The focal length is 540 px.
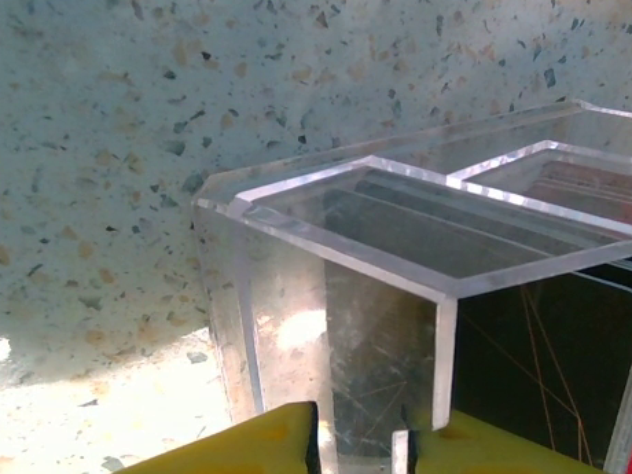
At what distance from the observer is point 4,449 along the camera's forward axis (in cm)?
9.5

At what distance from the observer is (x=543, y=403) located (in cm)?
7.9

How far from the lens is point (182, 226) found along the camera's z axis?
9.3 cm

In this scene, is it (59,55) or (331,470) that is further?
(331,470)

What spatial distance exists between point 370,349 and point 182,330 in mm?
41

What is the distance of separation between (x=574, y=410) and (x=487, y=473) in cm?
1.9

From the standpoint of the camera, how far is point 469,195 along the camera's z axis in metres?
0.085

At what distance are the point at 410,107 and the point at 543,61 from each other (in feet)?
0.121

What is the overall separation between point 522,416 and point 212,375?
0.195 feet

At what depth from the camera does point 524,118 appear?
0.116 metres

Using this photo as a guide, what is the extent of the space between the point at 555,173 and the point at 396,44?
37mm

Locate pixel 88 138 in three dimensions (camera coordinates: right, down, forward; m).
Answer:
(-0.033, -0.015, 0.081)

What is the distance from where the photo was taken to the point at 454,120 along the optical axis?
4.37 inches

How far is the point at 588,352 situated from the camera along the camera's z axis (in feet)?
0.233

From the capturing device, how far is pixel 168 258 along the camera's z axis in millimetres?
95

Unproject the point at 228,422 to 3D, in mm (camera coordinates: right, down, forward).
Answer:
(-18, 40, 116)

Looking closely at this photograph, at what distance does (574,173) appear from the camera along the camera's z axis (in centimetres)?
9.2

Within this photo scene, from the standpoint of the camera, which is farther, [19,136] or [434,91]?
[434,91]

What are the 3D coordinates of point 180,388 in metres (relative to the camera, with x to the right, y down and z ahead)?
(-0.026, 0.030, 0.106)

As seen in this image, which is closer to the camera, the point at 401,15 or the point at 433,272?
the point at 433,272

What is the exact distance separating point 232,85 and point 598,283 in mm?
62
